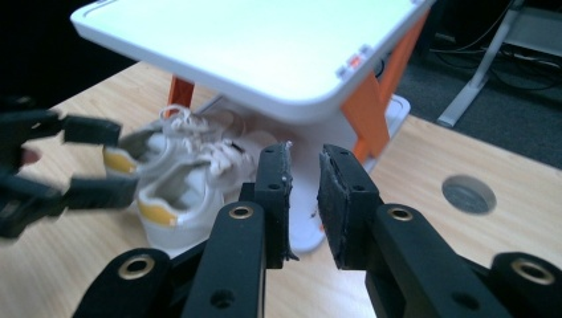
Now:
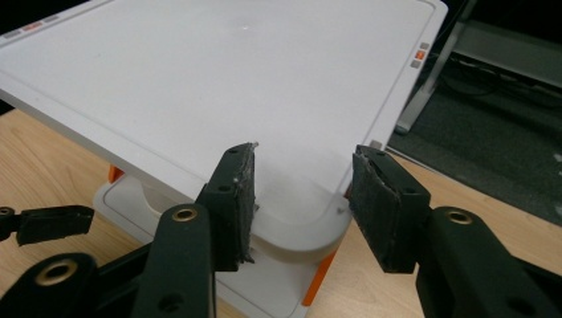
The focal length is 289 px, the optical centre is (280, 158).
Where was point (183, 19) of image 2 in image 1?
out of view
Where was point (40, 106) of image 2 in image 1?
[122, 36]
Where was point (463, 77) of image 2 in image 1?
[518, 71]
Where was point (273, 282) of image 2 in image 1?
[296, 213]
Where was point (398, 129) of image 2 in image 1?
[441, 123]
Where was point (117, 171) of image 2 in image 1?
hidden
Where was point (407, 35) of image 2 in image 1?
out of view
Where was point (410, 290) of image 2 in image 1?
hidden
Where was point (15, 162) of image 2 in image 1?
hidden
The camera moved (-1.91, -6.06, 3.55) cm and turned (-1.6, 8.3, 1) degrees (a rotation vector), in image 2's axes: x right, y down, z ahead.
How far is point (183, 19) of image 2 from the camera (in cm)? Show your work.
Same point in image 1: out of view, so can't triangulate
Depth by eye ~ 21.2 cm
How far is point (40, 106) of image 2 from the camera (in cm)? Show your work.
Same point in image 1: (122, 36)
Lens distortion: small
Corrected for the turn = (122, 36) rotated by (1.6, -8.3, -1) degrees = (57, 17)
Disparity in y = 17 - 106 = -89 px
Pixels from centre = 17 - 158 = -141 px
Depth = (focal length * move down - pixels from centre * move ahead) / disparity = (289 * (-6.06) - (-141) * 3.55) / (-89) = (-1751.34 - (-500.55)) / (-89) = -1250.79 / (-89) = 14.1 cm
